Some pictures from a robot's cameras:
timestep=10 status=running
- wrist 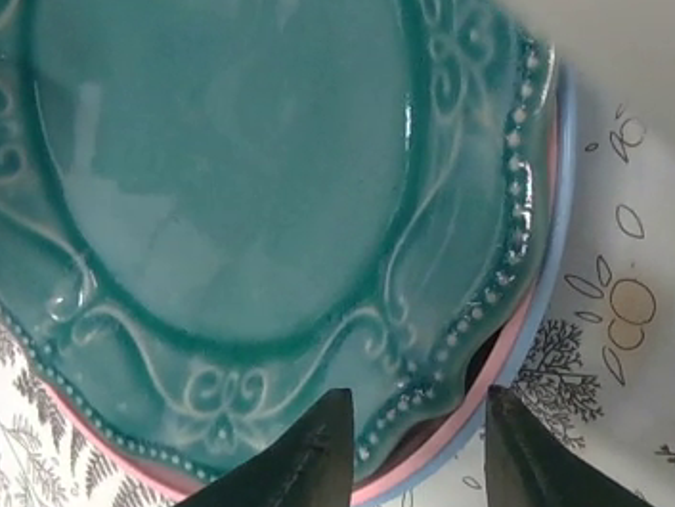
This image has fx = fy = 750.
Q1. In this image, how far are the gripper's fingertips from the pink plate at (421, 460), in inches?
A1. 1 inch

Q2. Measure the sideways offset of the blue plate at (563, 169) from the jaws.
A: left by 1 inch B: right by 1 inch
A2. B: right by 1 inch

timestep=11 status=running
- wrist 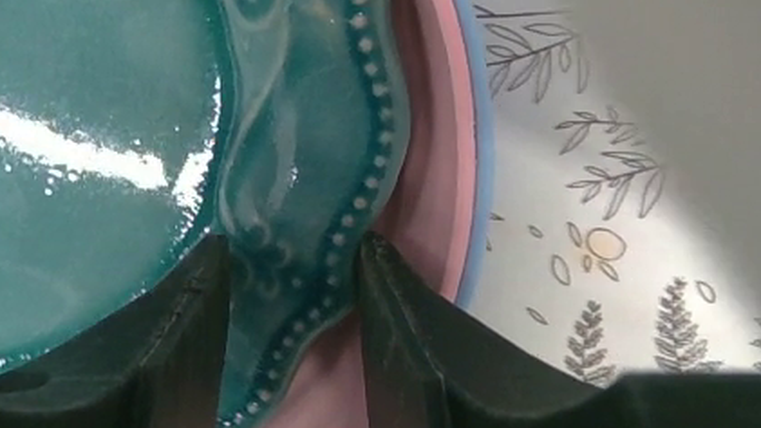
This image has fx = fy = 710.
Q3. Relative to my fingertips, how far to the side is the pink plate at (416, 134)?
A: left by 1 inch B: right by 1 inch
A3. B: right by 1 inch

